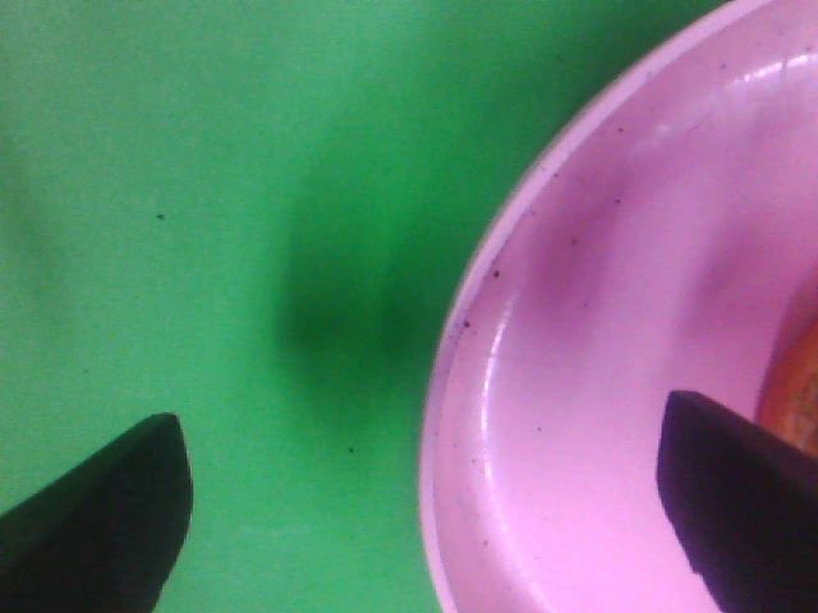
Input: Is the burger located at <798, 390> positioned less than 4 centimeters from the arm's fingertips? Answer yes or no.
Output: no
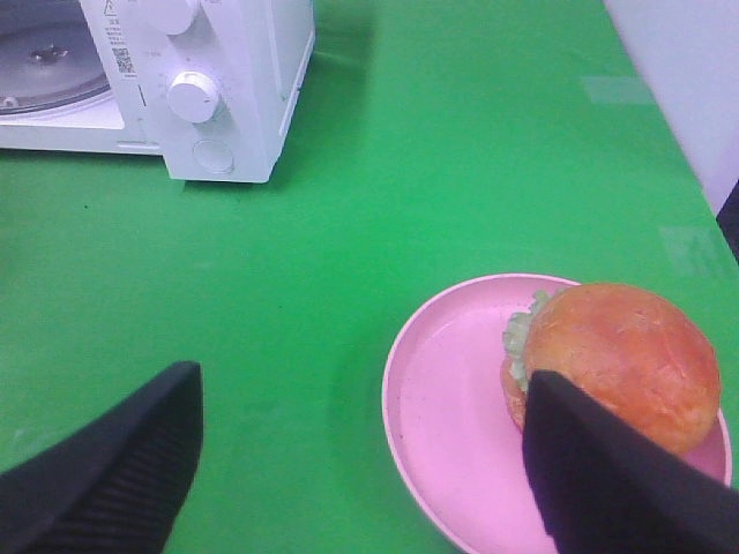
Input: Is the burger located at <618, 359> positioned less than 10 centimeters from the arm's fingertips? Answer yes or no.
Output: no
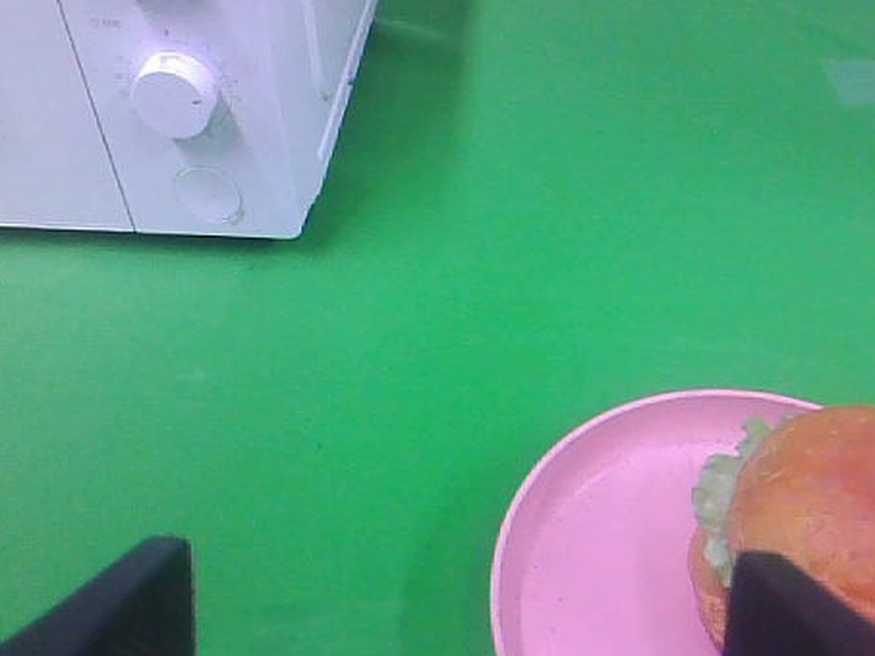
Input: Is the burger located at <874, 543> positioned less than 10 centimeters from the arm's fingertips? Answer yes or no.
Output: no
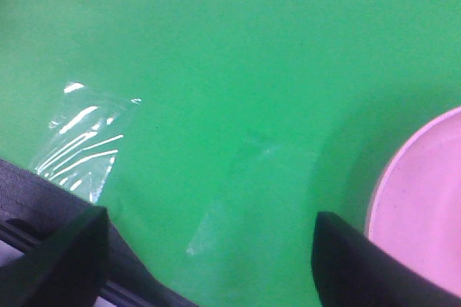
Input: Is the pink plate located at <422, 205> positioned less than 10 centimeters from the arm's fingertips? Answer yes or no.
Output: no
